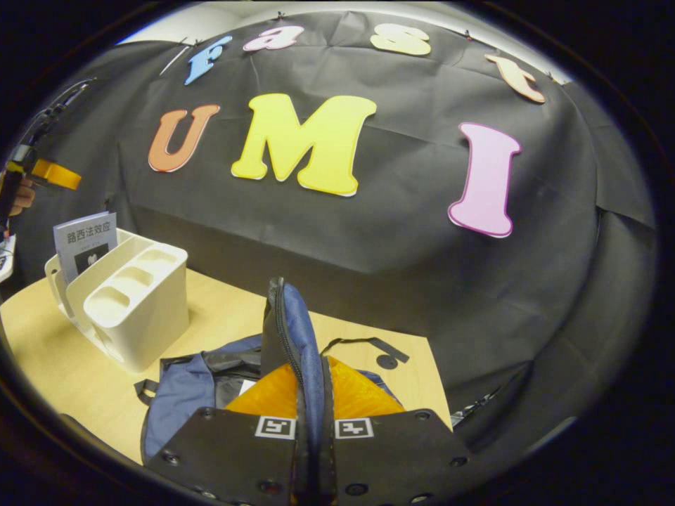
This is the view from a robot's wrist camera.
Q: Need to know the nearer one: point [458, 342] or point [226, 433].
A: point [226, 433]
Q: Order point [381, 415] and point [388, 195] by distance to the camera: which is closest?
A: point [381, 415]
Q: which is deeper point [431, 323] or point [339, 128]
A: point [431, 323]
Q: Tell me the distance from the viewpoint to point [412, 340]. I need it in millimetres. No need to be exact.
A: 595
